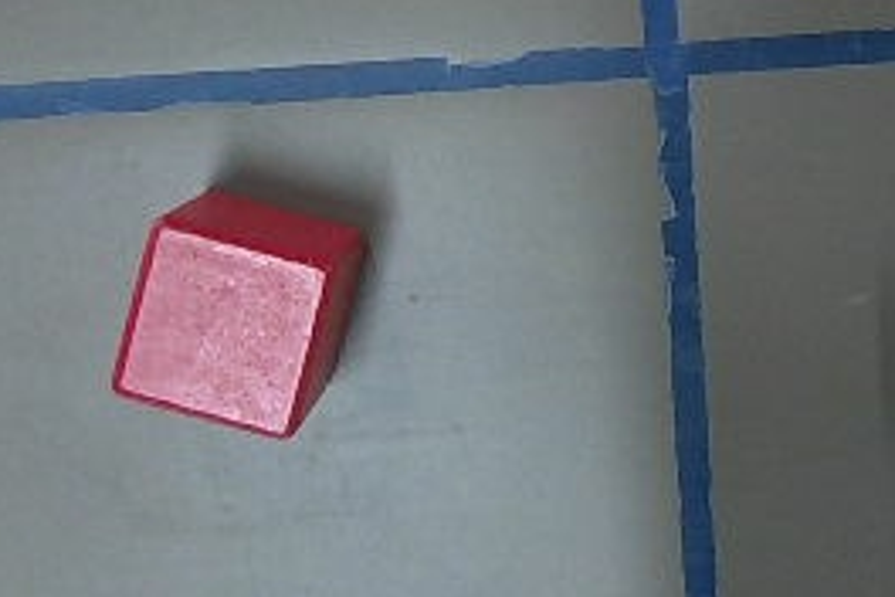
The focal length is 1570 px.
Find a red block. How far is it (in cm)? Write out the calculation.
Location: (242, 296)
Endpoints: (209, 420), (268, 207)
Span in pixels = √((268 - 209)² + (420 - 207)²) = 221 px
Real span ≈ 6.1 cm
Depth = focal length × real span / span in pixels = 1570 × 6.1 / 221 = 43.3 cm
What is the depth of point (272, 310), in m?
0.41
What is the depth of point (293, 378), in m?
0.41
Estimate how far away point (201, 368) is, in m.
0.41
